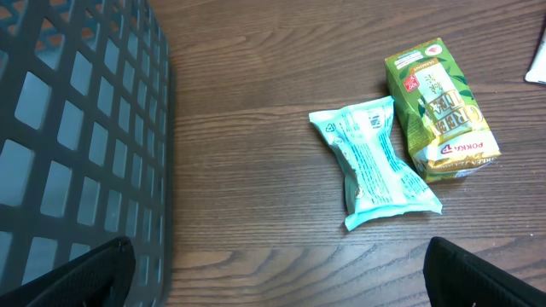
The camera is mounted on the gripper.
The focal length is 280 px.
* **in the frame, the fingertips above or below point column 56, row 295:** above
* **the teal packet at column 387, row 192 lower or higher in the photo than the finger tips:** higher
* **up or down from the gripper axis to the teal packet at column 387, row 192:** down
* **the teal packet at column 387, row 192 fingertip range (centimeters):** 17
